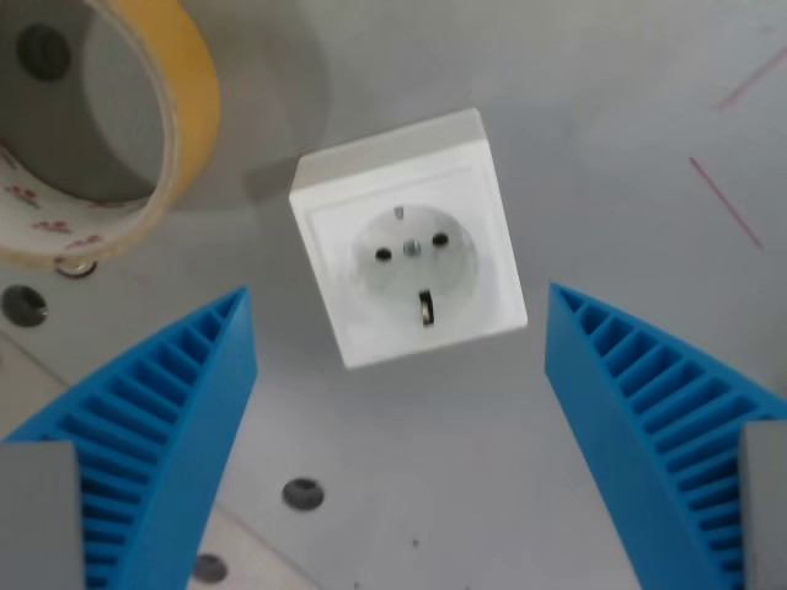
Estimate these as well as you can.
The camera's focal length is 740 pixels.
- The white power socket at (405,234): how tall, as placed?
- I'd say 50 mm.
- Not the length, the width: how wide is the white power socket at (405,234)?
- Around 60 mm across.
